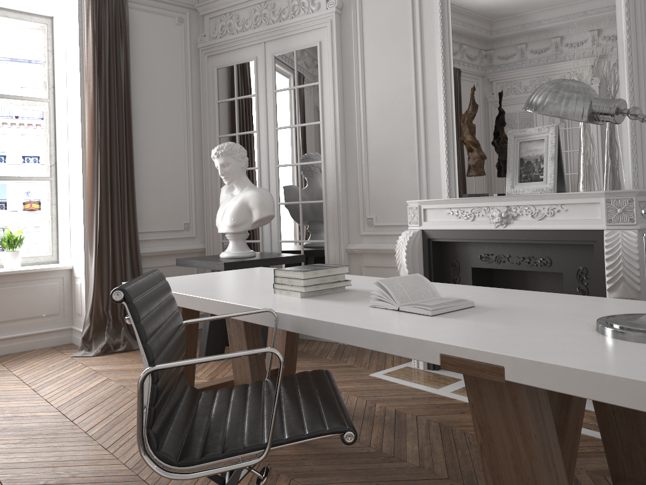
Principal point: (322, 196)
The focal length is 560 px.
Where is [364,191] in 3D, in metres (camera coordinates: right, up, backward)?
(0.34, 0.04, -4.53)

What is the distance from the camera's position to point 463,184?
3.97m

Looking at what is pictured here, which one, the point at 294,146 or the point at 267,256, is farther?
the point at 294,146

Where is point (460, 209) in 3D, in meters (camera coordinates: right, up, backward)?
(0.88, -0.08, -3.55)

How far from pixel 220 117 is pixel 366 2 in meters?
1.76

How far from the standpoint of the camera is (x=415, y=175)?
4.29m

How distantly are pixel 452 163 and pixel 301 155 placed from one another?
1.37 meters

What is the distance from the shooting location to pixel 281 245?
4.92 metres

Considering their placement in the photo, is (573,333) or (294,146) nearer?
(573,333)

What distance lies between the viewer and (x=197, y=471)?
131 centimetres

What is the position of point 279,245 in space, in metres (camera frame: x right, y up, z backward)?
(-0.38, -0.43, -4.92)

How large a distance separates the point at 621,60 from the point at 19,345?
4940 millimetres

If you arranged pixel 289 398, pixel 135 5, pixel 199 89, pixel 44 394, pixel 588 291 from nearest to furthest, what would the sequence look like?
1. pixel 289 398
2. pixel 588 291
3. pixel 44 394
4. pixel 135 5
5. pixel 199 89

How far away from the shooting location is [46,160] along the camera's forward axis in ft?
17.5

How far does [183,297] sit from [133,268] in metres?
2.68

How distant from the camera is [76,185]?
487 centimetres

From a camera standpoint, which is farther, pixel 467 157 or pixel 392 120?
pixel 392 120

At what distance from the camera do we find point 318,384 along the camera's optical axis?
5.63 feet

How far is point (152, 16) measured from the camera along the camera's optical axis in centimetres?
525

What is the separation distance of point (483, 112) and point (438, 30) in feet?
2.46

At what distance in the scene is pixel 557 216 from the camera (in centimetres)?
308

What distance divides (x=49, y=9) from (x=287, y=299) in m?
4.29

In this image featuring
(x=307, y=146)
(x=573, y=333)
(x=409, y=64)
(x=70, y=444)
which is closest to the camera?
(x=573, y=333)
